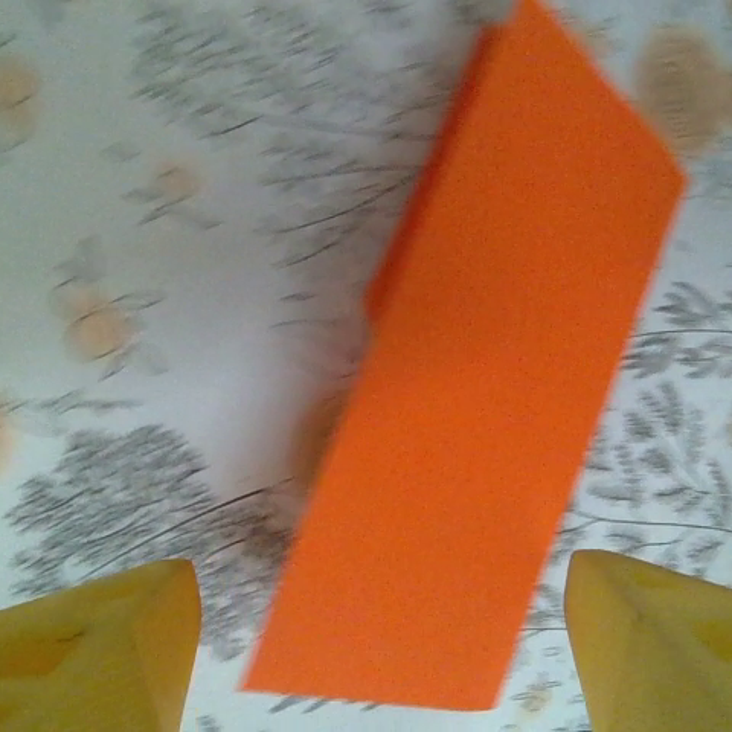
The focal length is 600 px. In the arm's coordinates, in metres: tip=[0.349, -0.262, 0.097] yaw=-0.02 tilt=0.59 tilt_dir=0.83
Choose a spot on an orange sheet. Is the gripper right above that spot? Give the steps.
Orange sheet: pixel (526, 258)
Spot straight below the gripper: (267, 488)
Gap right in the image: about 0.073 m
Gap up in the image: about 0.063 m
Image right, in the arm's axes = (cos(yaw), sin(yaw)) = (cos(-0.02), sin(-0.02)) = (1.000, -0.020)
Image up, in the arm's axes = (-sin(yaw), cos(yaw)) = (0.020, 1.000)
Move = gap right * image right + gap up * image up = 0.073 * (1.000, -0.020) + 0.063 * (0.020, 1.000) = (0.074, 0.062) m
New position = tip + move = (0.349, -0.262) + (0.074, 0.062) = (0.423, -0.200) m
Distance to move = sqrt(0.074^2 + 0.062^2) = 0.097 m
Lined up (within 0.02 m)? 0.097 >= 0.02, so no
